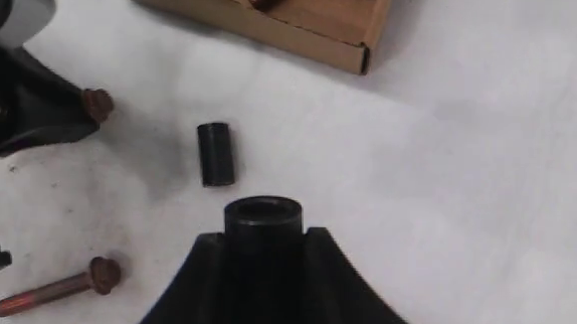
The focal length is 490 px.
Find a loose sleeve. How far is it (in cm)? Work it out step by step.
Location: (215, 154)
Edge pixels: (213, 123), (219, 186)
Apparent span = √((219 − 213)² + (186 − 123)²) = 63 px
Actual span ≈ 3.3 cm
Depth = focal length × actual span / apparent span = 490 × 3.3 / 63 = 25.7 cm
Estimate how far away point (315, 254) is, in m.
0.098
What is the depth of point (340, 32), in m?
0.273
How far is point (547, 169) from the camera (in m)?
0.247
